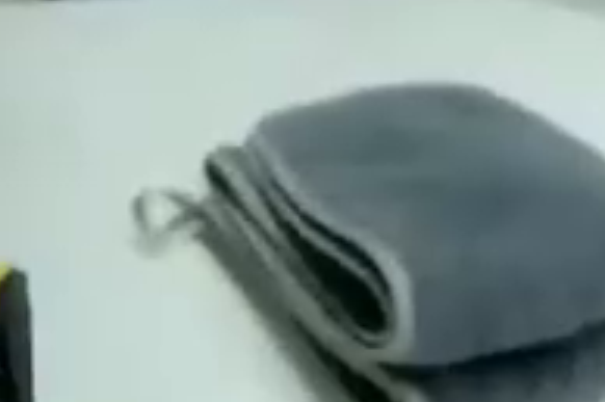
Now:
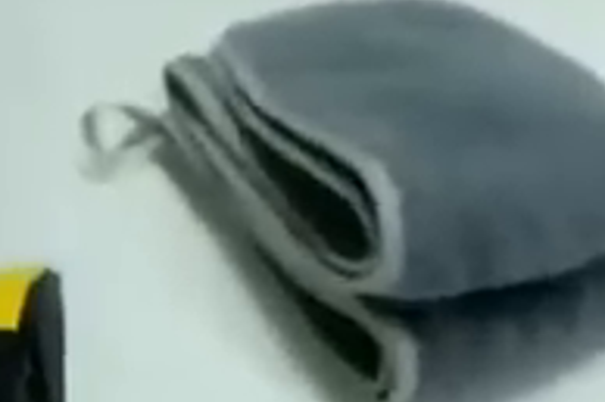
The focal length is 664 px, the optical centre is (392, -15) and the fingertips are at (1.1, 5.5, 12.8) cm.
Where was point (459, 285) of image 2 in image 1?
[466, 352]
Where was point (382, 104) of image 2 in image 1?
[399, 191]
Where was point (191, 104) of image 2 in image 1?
[230, 191]
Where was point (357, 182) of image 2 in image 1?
[372, 266]
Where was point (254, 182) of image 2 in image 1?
[287, 262]
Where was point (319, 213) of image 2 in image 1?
[344, 292]
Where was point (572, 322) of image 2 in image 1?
[569, 380]
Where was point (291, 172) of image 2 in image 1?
[318, 257]
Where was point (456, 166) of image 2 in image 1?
[466, 246]
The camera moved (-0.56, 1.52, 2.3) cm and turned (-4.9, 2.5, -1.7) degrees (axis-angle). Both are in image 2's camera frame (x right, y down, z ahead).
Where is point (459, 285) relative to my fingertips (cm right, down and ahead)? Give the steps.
In image 1: (466, 352)
Lens distortion: significant, but it mostly cancels in the depth
With the camera's turn undone = (466, 352) rotated by (4.9, -2.5, 1.7) degrees = (425, 281)
Shift in x = 425 - 459 = -34 px
Pixels from centre = 425 - 392 = 33 px
Depth = (focal length * move right - pixels from centre * move ahead) / shift = (664 * (-0.56) - 33 * 2.3) / (-34) = (-371.84 - 75.9) / (-34) = -447.74 / (-34) = 13.2 cm
Right of the camera ~ 1.5 cm
Down from the camera ~ 6.5 cm
Offset = (right, down, depth) - fingertips = (1.5, 6.5, 13.2) - (1.1, 5.5, 12.8) = (0.4, 1.0, 0.4) cm
Would the fingertips close on that exact spot? yes
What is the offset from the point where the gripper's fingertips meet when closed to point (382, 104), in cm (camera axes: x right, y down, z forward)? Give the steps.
In image 1: (399, 191)
Lens distortion: too large to triangulate
Estimated depth ~ 19.8 cm
Right of the camera = (x - centre x) * depth / focal length = (382 - 392) * 19.8 / 664 = -0.3 cm
Down from the camera = (y - centre y) * depth / focal length = (104 - (-15)) * 19.8 / 664 = 3.5 cm
Offset = (right, down, depth) - fingertips = (-0.3, 3.5, 19.8) - (1.1, 5.5, 12.8) = (-1.4, -2.0, 7.0) cm
Would the fingertips close on that exact spot? no
